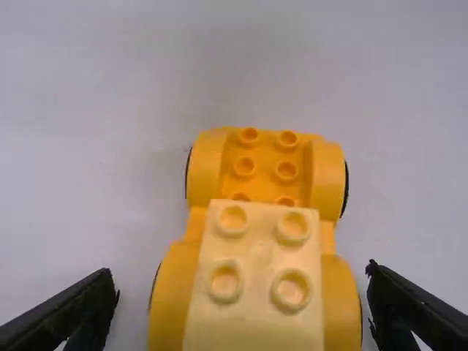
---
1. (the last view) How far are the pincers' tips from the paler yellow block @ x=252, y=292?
0.028m from the fingertips.
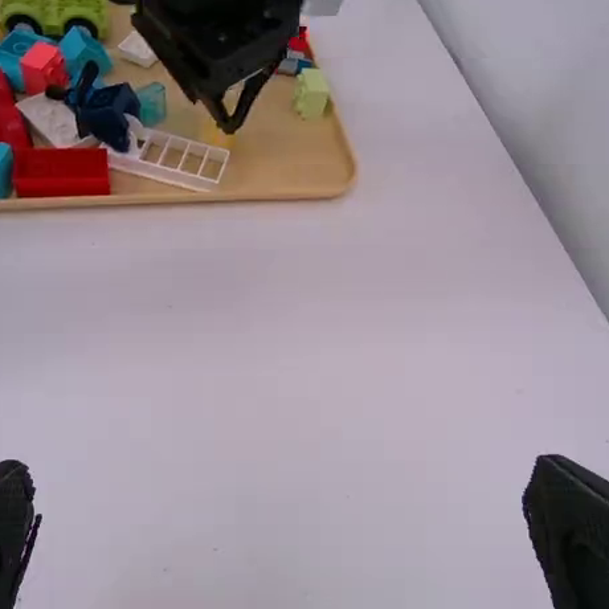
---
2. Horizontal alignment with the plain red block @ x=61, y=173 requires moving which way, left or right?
Left, I think.
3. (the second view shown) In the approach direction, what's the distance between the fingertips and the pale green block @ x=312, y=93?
Approximately 0.426m.
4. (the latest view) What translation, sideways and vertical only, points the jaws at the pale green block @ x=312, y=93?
Move 0.026m to the right and 0.035m up to align with the pale green block @ x=312, y=93.
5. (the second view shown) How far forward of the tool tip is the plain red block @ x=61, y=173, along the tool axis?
Looks like 0.299m.
